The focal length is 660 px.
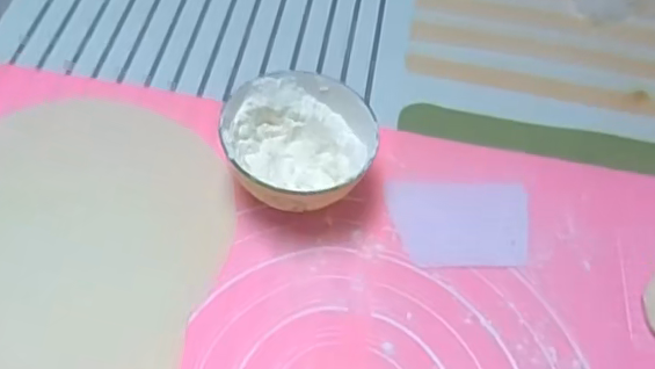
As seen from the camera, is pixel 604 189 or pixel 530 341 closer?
pixel 530 341

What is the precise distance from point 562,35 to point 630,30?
0.211 ft

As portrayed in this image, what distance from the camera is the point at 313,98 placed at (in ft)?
1.744

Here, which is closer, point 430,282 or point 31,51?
point 430,282

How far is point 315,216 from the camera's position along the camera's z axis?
1.683 ft

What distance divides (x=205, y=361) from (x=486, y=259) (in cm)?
22.6

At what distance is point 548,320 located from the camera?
484 millimetres

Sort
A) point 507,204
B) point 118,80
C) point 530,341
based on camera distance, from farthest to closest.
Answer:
point 118,80
point 507,204
point 530,341

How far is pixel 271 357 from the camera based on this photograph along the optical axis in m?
0.443

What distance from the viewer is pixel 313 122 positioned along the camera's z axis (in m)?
0.527

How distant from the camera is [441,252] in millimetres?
510

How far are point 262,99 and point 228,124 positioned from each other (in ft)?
0.135

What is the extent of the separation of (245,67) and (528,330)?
13.28 inches

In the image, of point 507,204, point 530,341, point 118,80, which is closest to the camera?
point 530,341

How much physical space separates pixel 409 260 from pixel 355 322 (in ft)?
0.228

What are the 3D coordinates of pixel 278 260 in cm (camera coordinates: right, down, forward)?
(-3.7, 5.7, 49.1)

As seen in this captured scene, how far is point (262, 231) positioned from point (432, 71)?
0.251 m

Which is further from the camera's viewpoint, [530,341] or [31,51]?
[31,51]

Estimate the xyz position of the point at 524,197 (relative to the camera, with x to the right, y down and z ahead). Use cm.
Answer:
(15.9, 1.1, 53.7)

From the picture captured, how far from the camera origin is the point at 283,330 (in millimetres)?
457

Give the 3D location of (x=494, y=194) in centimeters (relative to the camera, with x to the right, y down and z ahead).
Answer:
(13.5, 0.8, 53.9)

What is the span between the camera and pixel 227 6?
659 mm

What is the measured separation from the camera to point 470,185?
542 mm
